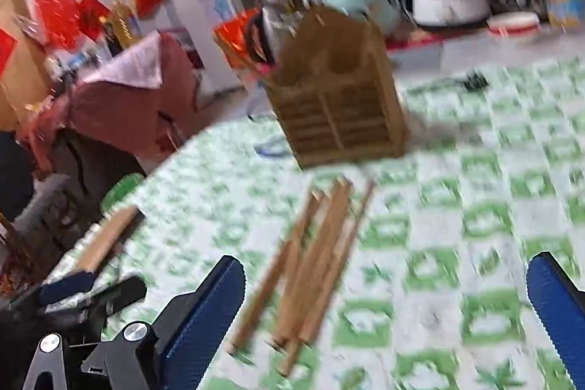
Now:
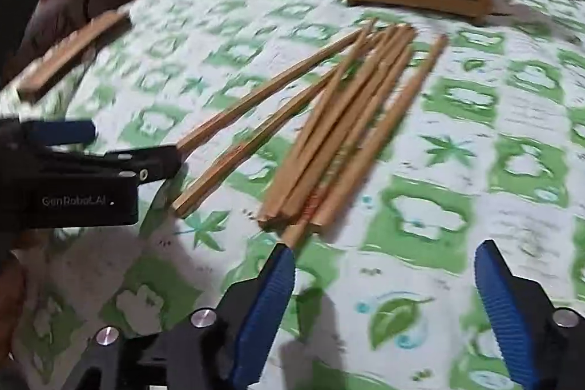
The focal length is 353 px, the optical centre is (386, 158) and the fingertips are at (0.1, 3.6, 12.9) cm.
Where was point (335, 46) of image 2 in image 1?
[298, 215]
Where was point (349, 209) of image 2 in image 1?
[321, 326]
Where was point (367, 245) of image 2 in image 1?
[334, 344]
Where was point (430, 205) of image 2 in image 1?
[367, 312]
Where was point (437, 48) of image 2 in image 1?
[367, 194]
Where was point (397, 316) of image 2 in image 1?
[355, 378]
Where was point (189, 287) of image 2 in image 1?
[240, 389]
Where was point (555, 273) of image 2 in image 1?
[449, 333]
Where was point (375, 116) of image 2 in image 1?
[330, 262]
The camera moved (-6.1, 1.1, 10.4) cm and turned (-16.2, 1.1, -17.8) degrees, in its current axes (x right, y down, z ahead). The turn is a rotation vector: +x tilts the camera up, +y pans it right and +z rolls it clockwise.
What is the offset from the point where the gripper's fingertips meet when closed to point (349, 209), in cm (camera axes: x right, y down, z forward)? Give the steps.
Same point in image 1: (321, 326)
Lens distortion: too large to triangulate
Depth by eye ~ 15.7 cm
Right of the camera = (x - centre x) * depth / focal length = (349 - 386) * 15.7 / 353 = -1.6 cm
Down from the camera = (y - centre y) * depth / focal length = (209 - 158) * 15.7 / 353 = 2.3 cm
Offset = (right, down, depth) - fingertips = (-1.6, 2.3, 15.7) - (0.1, 3.6, 12.9) = (-1.7, -1.3, 2.8) cm
If I closed now, would that point be between the fingertips? no
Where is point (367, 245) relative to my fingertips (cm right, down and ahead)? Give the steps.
Same point in image 1: (334, 344)
Lens distortion: too large to triangulate
Depth by eye ~ 14.3 cm
Right of the camera = (x - centre x) * depth / focal length = (367 - 386) * 14.3 / 353 = -0.8 cm
Down from the camera = (y - centre y) * depth / focal length = (245 - 158) * 14.3 / 353 = 3.5 cm
Offset = (right, down, depth) - fingertips = (-0.8, 3.5, 14.3) - (0.1, 3.6, 12.9) = (-0.9, -0.1, 1.4) cm
If I closed now, would that point be between the fingertips? maybe
